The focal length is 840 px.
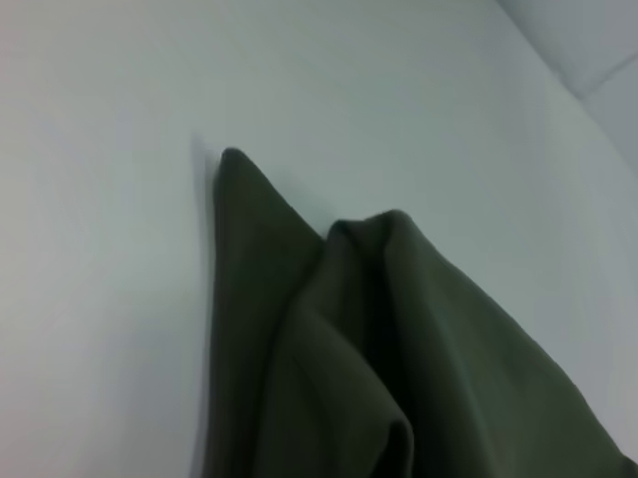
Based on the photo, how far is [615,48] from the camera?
103.5cm

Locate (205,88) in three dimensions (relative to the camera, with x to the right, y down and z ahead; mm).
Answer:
(-44, -58, 322)

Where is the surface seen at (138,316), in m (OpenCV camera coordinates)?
(-0.049, 0.021, 0.226)

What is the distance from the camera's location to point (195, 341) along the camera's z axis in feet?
0.789

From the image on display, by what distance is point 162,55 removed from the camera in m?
0.310

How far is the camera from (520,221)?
58.3 cm

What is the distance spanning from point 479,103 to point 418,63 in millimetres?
98

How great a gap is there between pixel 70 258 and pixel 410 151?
29.0cm

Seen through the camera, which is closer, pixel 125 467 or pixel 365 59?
pixel 125 467

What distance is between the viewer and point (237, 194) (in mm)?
298

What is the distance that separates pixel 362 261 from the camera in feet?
1.147

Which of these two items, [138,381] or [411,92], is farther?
[411,92]

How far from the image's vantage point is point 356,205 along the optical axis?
0.379 m

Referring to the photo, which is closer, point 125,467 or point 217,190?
point 125,467

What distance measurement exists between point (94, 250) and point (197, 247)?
45 mm

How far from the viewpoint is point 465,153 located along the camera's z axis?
0.565 m

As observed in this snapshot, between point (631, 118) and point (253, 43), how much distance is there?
2.747 feet

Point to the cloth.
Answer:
(402, 411)
